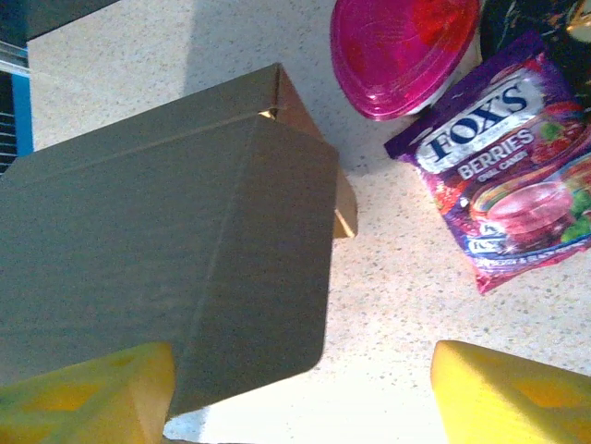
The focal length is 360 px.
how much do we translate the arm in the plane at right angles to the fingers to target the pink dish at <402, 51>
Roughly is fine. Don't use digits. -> Three inches right / three inches up.
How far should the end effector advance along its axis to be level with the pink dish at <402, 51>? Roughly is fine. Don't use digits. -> Seven inches.
